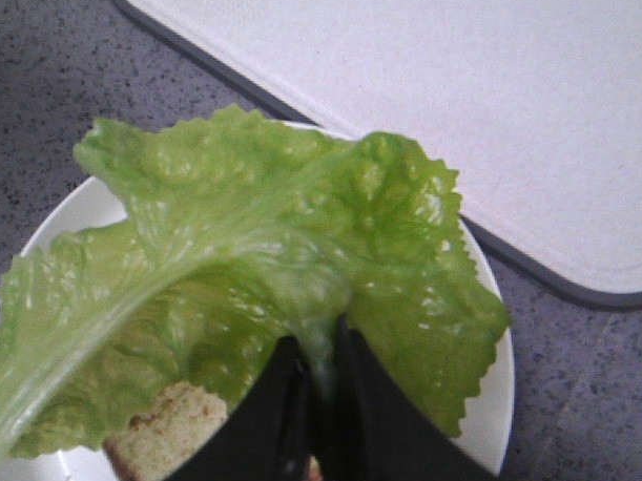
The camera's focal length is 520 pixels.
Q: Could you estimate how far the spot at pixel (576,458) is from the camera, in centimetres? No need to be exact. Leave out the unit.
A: 19
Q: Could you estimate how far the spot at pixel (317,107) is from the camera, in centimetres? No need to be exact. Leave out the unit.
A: 24
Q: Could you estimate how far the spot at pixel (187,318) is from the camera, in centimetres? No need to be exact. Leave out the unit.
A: 13
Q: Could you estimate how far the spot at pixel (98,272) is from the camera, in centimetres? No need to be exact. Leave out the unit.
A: 13
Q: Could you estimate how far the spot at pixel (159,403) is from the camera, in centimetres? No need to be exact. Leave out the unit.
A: 17
